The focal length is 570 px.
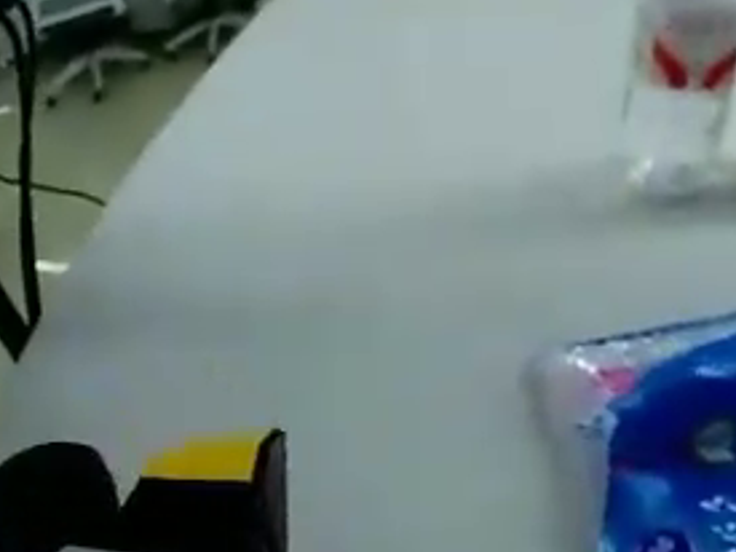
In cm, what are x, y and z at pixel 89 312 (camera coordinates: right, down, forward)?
(-13.9, 2.2, 25.8)

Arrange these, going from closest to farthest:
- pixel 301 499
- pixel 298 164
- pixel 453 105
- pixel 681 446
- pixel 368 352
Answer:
pixel 681 446
pixel 301 499
pixel 368 352
pixel 298 164
pixel 453 105

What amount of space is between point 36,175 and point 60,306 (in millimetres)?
2111

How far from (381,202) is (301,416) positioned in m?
0.133

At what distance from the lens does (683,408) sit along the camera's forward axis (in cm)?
14.7

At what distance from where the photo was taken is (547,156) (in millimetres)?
315

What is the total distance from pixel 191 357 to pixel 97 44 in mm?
2967

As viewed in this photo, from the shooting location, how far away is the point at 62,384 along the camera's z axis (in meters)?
0.226

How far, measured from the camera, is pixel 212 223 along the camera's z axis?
0.301 metres

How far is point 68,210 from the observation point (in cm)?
177.5

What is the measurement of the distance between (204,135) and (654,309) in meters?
0.307

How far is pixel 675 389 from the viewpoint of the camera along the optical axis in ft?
0.475

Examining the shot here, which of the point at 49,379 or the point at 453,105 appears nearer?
the point at 49,379

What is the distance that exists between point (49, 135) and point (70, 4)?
619 millimetres

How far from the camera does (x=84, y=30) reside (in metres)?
2.520

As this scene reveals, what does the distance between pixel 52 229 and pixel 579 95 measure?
181.2 cm

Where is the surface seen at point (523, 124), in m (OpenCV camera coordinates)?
(0.099, -0.097, 0.346)

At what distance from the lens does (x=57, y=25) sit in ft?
7.397

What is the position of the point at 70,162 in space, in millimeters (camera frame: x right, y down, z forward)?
(-1198, -388, 2001)

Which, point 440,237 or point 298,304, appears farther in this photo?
point 440,237

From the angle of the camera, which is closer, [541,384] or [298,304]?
[541,384]

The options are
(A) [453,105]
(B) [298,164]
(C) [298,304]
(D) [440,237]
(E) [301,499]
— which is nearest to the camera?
(E) [301,499]

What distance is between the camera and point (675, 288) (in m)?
0.224
